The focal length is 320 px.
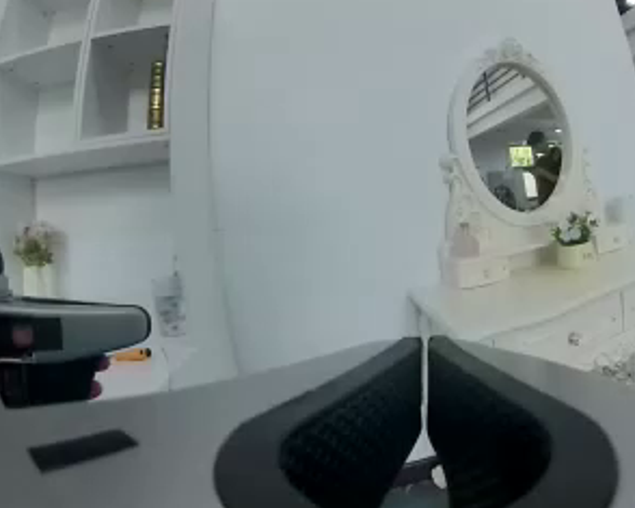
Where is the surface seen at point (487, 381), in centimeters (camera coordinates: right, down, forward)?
(4.4, 3.8, 8.2)

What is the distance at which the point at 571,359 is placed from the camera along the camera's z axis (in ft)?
2.012

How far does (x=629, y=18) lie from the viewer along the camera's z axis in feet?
5.646

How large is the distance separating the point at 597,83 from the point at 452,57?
0.710 m

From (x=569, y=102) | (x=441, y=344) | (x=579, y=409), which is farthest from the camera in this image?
(x=569, y=102)

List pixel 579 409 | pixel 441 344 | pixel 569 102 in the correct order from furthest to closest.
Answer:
1. pixel 569 102
2. pixel 441 344
3. pixel 579 409

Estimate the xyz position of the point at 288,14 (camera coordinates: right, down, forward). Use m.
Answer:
(-0.147, -0.776, 0.934)

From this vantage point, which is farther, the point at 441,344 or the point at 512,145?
the point at 512,145

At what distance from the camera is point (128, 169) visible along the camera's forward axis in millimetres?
973

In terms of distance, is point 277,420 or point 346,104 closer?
point 277,420

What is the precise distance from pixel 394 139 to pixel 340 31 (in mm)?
416

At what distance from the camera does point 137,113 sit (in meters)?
0.973

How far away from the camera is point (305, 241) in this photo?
3.338ft

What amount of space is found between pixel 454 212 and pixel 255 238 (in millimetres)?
621

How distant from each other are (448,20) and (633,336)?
3.979 feet

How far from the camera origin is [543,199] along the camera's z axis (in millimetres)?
978

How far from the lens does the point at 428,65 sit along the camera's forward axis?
94.0cm

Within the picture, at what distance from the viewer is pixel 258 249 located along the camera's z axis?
1.027 metres

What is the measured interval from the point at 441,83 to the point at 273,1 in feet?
2.141

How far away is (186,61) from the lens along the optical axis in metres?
0.812

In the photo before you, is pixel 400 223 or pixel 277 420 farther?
pixel 400 223

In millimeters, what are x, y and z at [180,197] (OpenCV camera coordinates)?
(-339, -126, 815)
